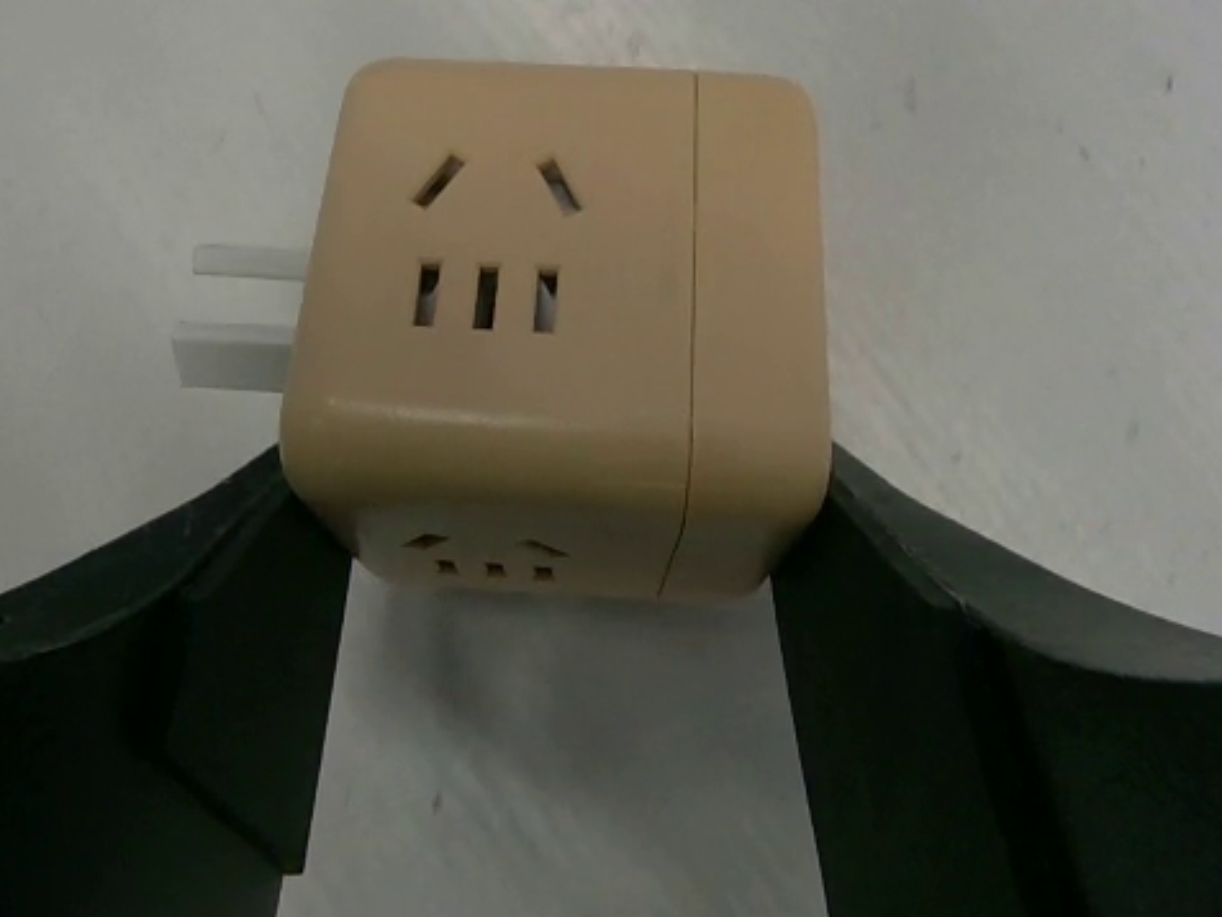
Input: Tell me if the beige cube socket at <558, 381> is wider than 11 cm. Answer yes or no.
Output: no
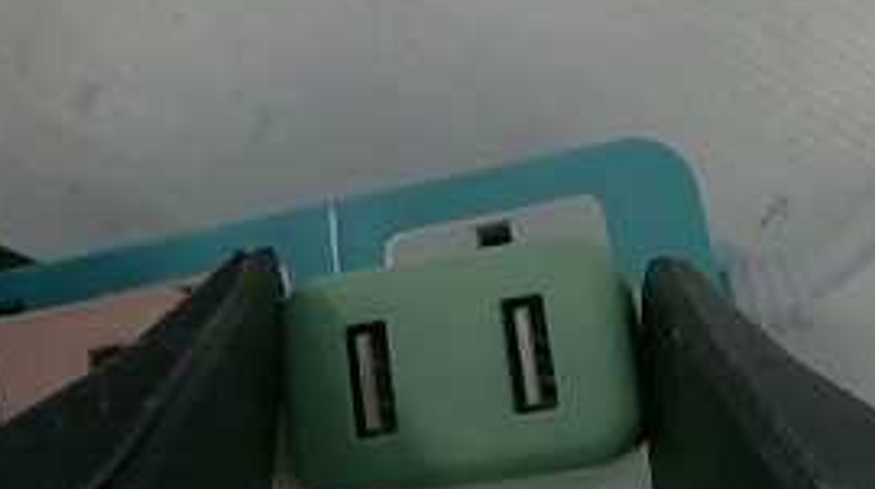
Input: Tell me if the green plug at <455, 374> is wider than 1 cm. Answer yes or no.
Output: yes
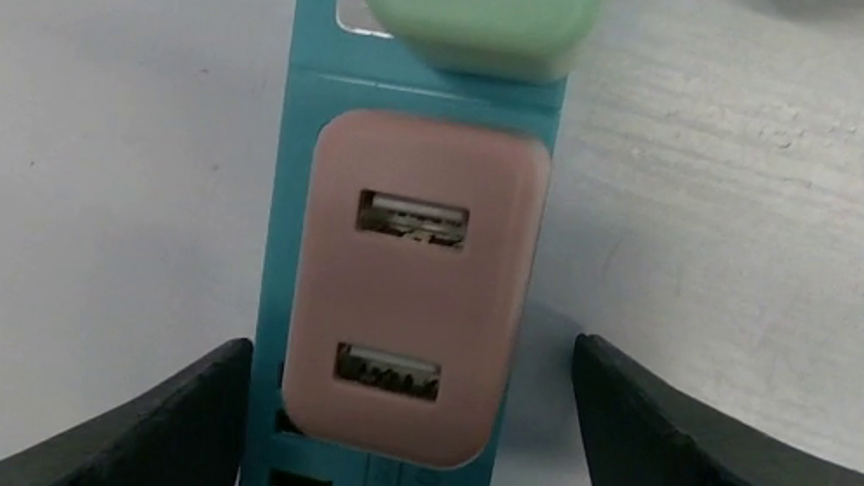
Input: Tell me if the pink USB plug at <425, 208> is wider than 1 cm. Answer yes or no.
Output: yes
